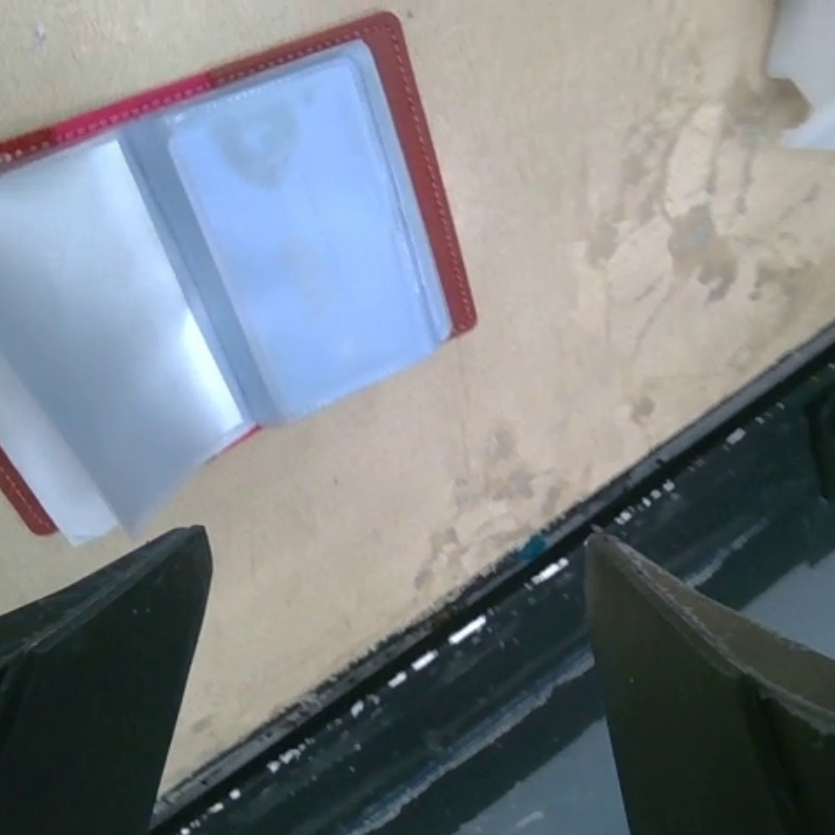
1. How far forward of the tool tip is the card holder at [157, 298], along the tool axis?
Roughly 8.7cm.
2. left or right to line up w/ the card holder at [157, 298]?
Left.
